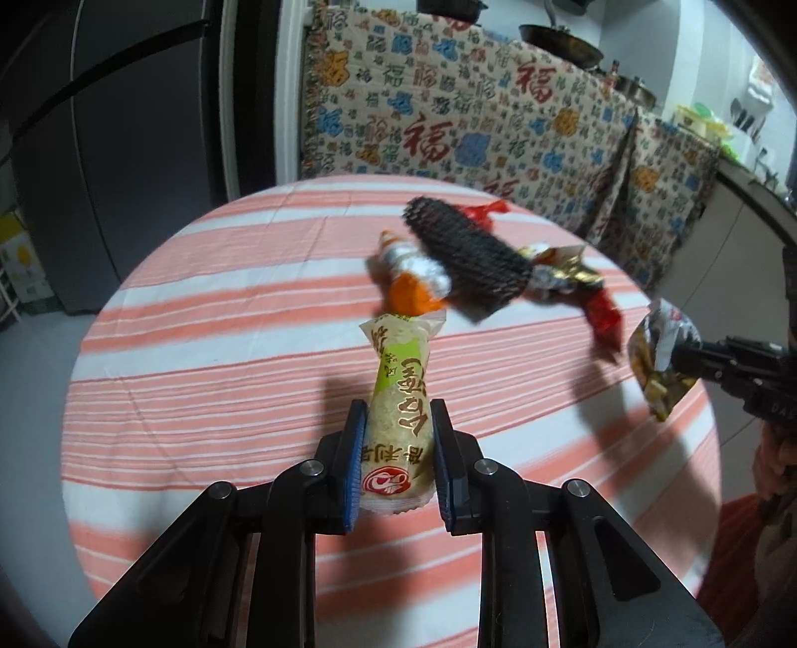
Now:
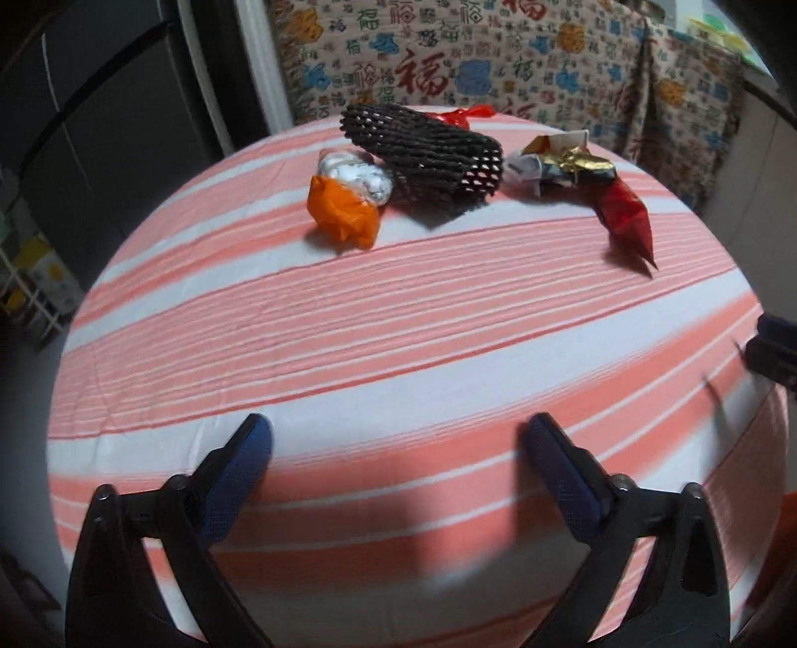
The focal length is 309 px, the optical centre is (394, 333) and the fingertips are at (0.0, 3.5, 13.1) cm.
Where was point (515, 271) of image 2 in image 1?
[538, 363]
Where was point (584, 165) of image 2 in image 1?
[581, 279]
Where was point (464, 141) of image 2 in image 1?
[510, 259]
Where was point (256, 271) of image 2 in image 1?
[336, 343]
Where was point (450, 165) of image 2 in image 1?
[499, 278]
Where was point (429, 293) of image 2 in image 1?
[485, 379]
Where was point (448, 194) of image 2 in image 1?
[492, 298]
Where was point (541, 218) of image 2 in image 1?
[548, 318]
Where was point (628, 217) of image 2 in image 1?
[609, 323]
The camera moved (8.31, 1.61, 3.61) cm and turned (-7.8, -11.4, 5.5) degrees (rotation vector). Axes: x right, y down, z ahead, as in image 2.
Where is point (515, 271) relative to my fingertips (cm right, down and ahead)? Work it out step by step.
Match in image 1: (538, 363)
Lens distortion: too large to triangulate
Estimated depth ≈ 15.4 cm
Right of the camera ≈ 6.5 cm
Down from the camera ≈ -3.3 cm
Offset = (right, down, depth) - fingertips = (6.5, -3.3, 15.4) - (0.0, 3.5, 13.1) = (6.5, -6.8, 2.3) cm
If I closed now, would that point be between the fingertips? no
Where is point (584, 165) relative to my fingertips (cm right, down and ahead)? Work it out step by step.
Match in image 1: (581, 279)
Lens distortion: large, but it has little effect on this depth
With the camera's turn undone = (581, 279) rotated by (7.8, 11.4, -5.5) degrees = (679, 196)
Parallax in x = 679 - 584 = 95 px
Pixels from centre = 679 - 394 = 285 px
Depth = (focal length · move right - pixels from centre · move ahead) / parallax = (309 · 8.31 - 285 · 3.61) / 95 = (2567.79 - 1028.85) / 95 = 1538.94 / 95 = 16.2 cm
Right of the camera ≈ 13.3 cm
Down from the camera ≈ -11.8 cm
Offset = (right, down, depth) - fingertips = (13.3, -11.8, 16.2) - (0.0, 3.5, 13.1) = (13.3, -15.3, 3.1) cm
If I closed now, would that point be between the fingertips? no
